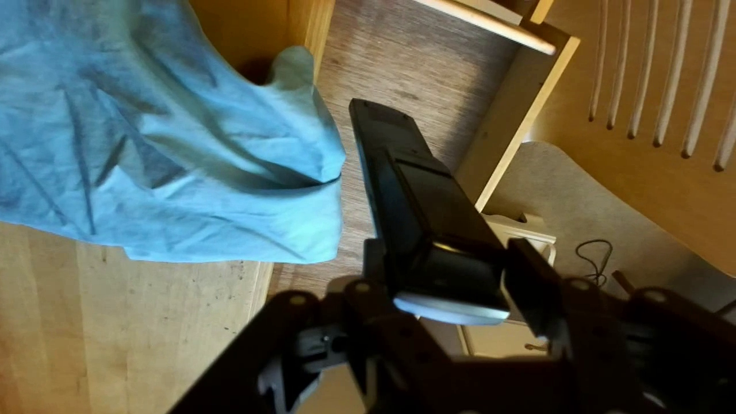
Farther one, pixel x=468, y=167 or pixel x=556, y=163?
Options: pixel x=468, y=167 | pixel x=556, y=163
pixel x=556, y=163
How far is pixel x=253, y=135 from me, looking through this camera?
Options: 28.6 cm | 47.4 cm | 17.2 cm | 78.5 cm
28.6 cm
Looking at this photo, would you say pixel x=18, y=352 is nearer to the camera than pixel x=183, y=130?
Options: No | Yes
No
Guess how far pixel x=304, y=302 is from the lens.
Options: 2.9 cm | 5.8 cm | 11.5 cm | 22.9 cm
11.5 cm
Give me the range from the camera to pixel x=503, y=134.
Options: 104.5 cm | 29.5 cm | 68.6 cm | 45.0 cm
45.0 cm
